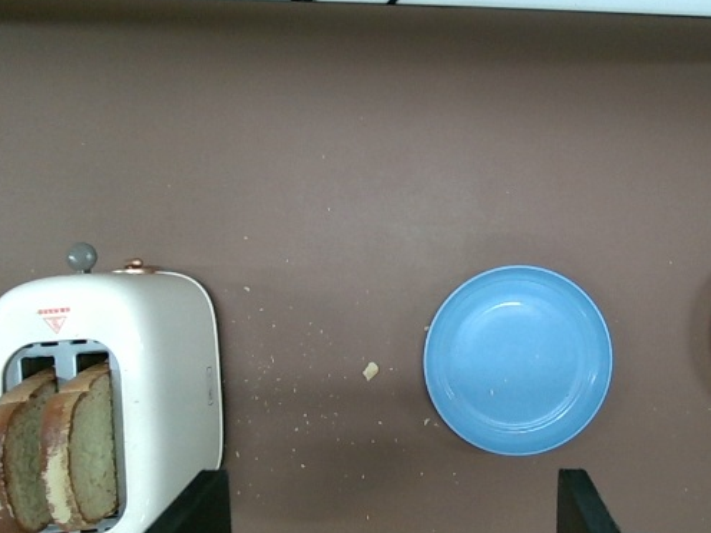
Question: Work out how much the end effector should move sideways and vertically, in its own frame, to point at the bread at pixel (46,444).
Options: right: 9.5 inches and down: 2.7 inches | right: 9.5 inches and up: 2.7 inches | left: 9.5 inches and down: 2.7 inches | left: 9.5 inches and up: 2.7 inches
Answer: left: 9.5 inches and down: 2.7 inches

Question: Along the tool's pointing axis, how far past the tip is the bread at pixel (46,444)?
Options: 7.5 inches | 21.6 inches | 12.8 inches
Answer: 7.5 inches

